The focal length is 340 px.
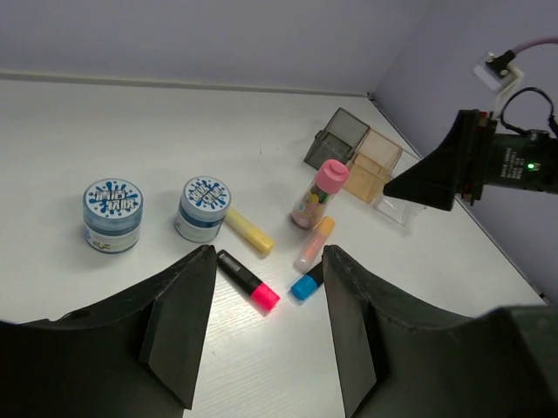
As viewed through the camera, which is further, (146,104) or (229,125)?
(229,125)

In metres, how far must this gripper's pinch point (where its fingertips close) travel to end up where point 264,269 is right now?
0.345

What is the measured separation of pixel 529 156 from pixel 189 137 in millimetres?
486

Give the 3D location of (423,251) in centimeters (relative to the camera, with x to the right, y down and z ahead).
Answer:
(27.0, 7.1, 64.8)

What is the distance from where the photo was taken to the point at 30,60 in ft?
1.787

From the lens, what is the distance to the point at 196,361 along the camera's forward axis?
0.116 meters

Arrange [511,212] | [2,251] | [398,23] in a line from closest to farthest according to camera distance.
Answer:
1. [2,251]
2. [511,212]
3. [398,23]

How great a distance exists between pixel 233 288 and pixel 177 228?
112 millimetres

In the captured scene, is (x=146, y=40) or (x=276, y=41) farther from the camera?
(x=276, y=41)

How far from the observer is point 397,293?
0.088m

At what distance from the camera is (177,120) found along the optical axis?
0.607 meters

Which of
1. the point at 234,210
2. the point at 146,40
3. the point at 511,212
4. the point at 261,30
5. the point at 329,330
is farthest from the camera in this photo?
the point at 511,212

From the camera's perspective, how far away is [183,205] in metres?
0.434

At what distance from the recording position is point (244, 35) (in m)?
0.681

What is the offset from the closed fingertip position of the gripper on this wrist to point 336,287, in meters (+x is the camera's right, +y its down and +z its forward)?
(0.025, 0.009, -0.032)

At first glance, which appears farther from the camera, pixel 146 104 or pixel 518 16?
pixel 518 16

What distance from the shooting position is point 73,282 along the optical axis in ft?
1.245

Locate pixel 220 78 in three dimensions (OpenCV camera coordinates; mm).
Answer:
(-133, -294, 739)

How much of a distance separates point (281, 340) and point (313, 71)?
66.5 cm

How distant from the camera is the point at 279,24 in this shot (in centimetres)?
69.8

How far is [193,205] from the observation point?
1.386 feet

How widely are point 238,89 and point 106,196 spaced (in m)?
0.463

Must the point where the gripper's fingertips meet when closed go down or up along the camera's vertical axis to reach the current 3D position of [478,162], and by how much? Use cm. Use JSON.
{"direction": "up", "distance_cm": 6.8}

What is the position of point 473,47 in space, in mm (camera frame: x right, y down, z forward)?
(444, -385, 779)

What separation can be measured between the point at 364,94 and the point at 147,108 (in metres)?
0.656

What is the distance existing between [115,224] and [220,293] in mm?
153

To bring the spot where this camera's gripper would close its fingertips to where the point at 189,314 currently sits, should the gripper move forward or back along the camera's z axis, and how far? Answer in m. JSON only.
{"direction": "back", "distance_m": 0.042}
